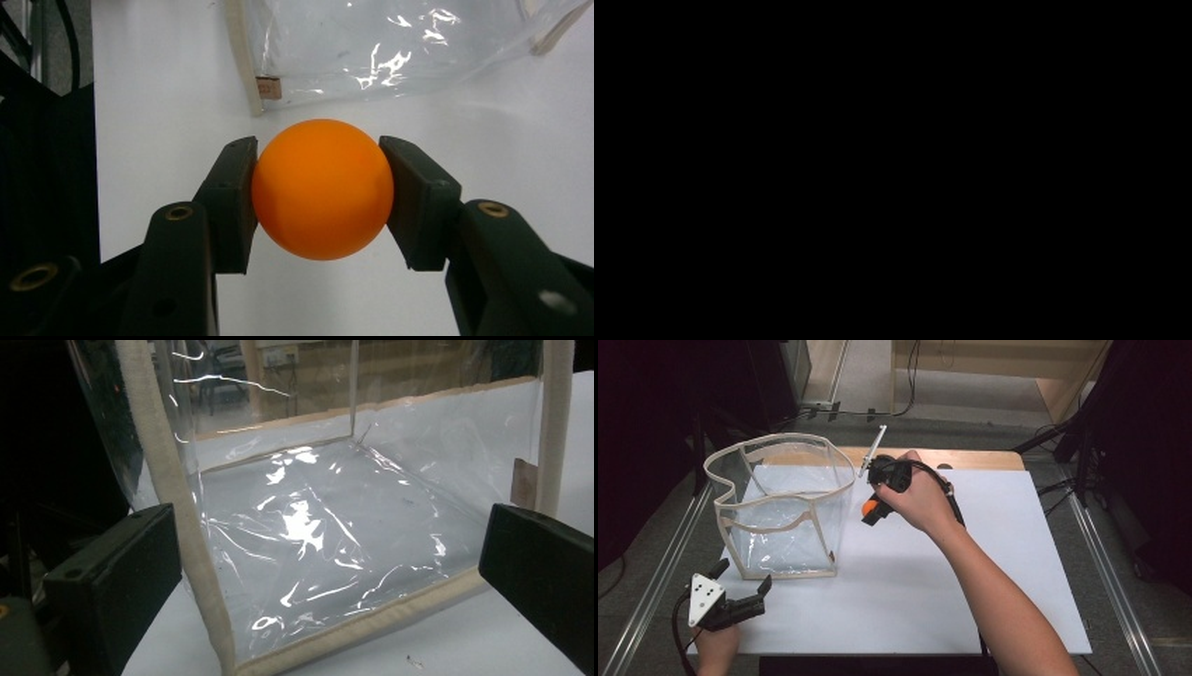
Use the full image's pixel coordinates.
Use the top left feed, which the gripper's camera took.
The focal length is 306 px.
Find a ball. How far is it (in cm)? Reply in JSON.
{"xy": [322, 196], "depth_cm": 8.5}
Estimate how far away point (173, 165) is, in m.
0.281
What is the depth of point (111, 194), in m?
0.285
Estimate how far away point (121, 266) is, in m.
0.068
